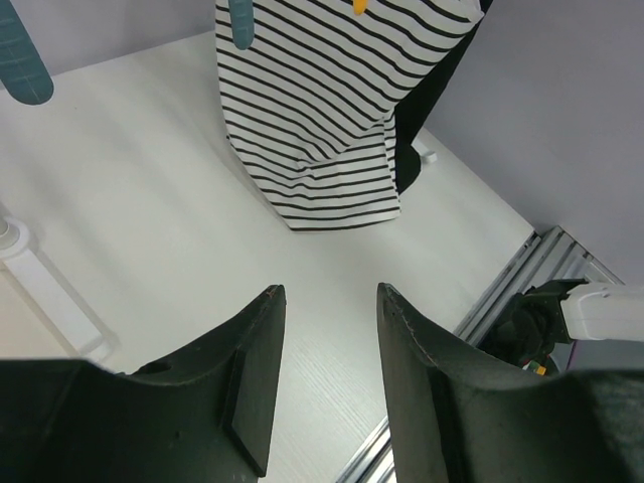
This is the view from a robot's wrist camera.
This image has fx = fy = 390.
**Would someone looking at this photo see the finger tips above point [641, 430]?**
Yes.

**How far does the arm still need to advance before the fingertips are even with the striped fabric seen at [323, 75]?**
Approx. 16.1 inches.

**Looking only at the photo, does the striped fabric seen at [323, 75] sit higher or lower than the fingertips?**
In the photo, the striped fabric seen at [323, 75] appears higher than the fingertips.

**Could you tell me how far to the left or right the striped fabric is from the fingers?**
0.4 inches to the left, approximately.

